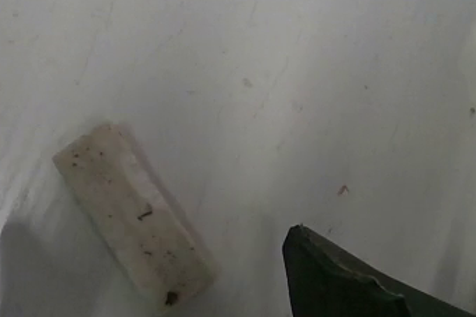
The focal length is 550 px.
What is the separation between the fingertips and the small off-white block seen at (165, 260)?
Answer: 1.1 centimetres
